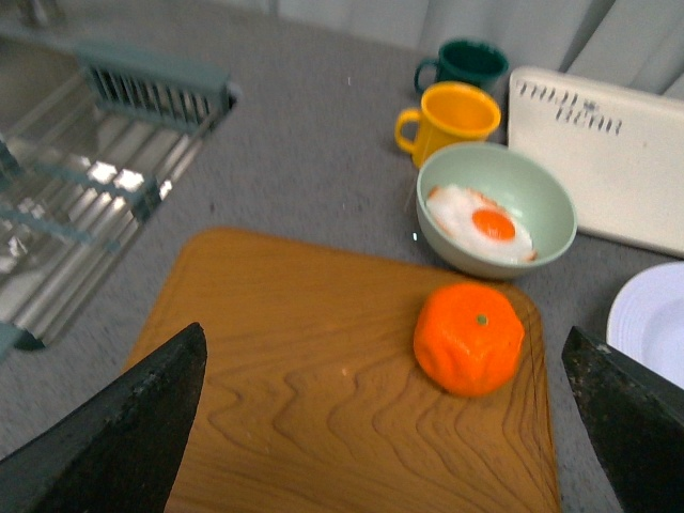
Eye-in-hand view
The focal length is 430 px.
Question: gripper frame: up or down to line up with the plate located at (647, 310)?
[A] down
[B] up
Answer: A

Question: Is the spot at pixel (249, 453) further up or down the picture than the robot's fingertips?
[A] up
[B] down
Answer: B

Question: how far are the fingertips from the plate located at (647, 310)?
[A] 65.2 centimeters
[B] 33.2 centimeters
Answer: B

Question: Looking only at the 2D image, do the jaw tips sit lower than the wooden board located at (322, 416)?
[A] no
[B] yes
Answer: A

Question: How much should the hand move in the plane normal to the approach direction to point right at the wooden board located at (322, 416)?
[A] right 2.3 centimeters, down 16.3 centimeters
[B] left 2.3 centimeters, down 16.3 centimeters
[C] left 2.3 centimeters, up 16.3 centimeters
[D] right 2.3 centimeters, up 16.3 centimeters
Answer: B

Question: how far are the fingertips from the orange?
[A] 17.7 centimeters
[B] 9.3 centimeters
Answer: A

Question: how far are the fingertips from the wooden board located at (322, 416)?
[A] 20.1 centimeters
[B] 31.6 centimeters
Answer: A

